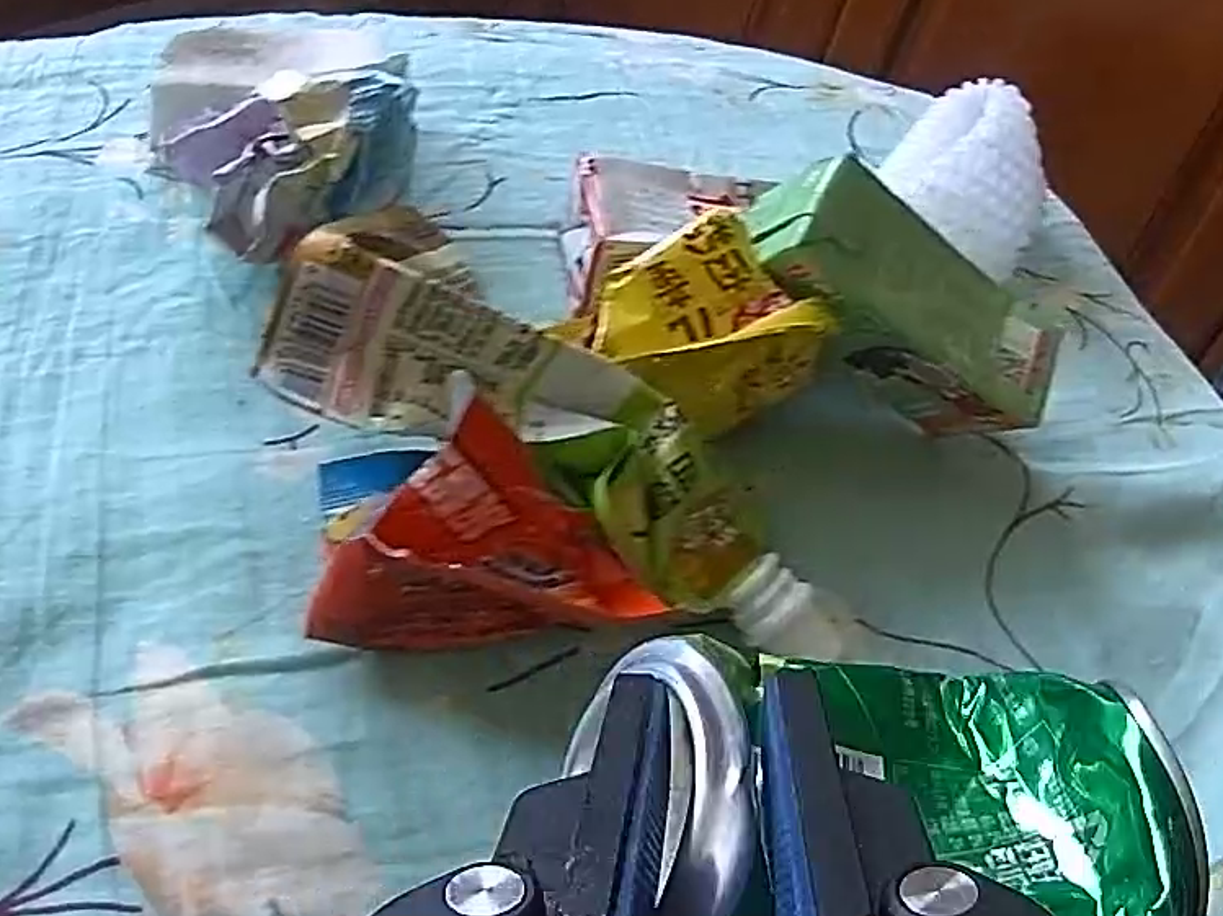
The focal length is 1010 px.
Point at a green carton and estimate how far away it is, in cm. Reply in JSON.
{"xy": [936, 335], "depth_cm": 24.9}
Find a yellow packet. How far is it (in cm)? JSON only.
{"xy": [691, 312], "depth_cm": 23.7}
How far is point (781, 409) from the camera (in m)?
0.28
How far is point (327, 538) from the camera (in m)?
0.21
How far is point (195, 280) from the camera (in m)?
0.25
